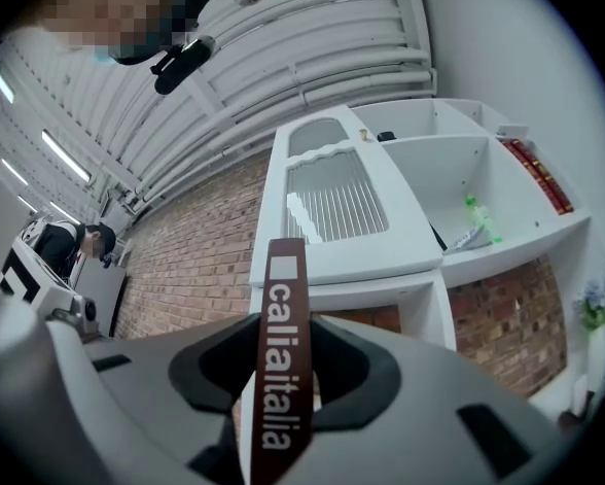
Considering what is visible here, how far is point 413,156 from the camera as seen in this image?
351 millimetres

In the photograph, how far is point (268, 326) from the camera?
0.319 feet

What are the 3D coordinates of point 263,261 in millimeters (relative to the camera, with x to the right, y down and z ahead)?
(-67, 33, 265)

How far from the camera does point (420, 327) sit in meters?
0.219

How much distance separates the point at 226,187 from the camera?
111.6 cm

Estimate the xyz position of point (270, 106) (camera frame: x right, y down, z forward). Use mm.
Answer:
(-259, -1186, 1076)

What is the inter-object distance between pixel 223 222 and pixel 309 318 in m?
0.961

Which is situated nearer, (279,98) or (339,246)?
(339,246)

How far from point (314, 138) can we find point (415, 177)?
1.093 feet

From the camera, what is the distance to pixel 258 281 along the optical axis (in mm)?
248

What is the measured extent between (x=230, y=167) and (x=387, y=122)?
4.352 feet

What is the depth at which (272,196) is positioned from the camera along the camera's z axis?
0.342m

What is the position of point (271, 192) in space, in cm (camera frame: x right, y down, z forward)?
(-7.3, -11.9, 34.9)

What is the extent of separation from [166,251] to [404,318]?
1.591 metres

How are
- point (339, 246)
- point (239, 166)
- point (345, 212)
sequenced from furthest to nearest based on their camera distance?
point (239, 166)
point (345, 212)
point (339, 246)

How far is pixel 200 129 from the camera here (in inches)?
38.00

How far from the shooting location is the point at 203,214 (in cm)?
105.8

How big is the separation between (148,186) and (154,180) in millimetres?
220

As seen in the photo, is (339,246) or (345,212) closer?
(339,246)

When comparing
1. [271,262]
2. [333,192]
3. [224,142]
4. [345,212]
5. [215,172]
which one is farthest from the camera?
[215,172]

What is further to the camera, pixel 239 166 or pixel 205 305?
pixel 239 166

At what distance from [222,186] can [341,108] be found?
41.84 inches

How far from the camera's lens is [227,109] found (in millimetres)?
872
